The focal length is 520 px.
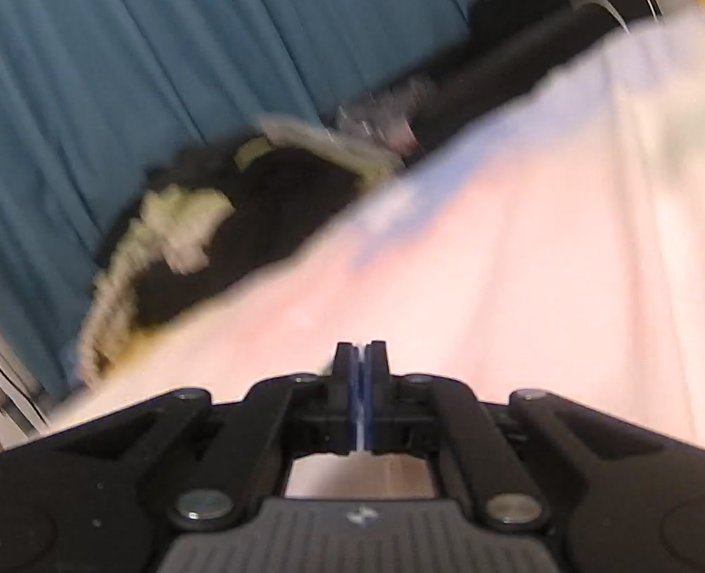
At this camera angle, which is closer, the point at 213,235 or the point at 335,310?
the point at 335,310

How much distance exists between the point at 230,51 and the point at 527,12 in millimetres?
821

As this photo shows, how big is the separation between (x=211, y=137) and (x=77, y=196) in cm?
40.2

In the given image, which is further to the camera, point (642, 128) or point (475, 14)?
point (475, 14)

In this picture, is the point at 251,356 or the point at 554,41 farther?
the point at 554,41

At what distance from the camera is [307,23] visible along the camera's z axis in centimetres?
133.3

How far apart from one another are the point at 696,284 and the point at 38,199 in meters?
1.426

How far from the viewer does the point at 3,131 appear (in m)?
1.118

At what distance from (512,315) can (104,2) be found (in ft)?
4.551

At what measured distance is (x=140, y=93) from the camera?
4.098ft

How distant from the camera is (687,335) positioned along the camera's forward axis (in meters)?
0.183

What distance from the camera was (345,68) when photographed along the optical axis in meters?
1.403

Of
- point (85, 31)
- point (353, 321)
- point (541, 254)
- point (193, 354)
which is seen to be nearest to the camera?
point (541, 254)

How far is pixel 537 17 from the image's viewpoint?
119.1 cm

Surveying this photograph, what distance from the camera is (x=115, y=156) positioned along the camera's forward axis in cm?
126.5

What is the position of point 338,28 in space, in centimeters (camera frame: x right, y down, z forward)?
(-4.1, -73.2, 136.7)

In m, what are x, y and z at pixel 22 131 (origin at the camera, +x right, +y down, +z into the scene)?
(-0.877, -0.385, 1.144)

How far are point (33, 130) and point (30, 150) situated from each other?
53 millimetres

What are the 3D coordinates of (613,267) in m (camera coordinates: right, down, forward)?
(0.130, -0.007, 0.239)

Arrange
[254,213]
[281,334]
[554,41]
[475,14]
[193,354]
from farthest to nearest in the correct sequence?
1. [475,14]
2. [254,213]
3. [554,41]
4. [193,354]
5. [281,334]

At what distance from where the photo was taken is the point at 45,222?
1218mm

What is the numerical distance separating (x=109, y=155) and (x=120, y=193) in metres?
0.106

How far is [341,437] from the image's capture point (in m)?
0.099
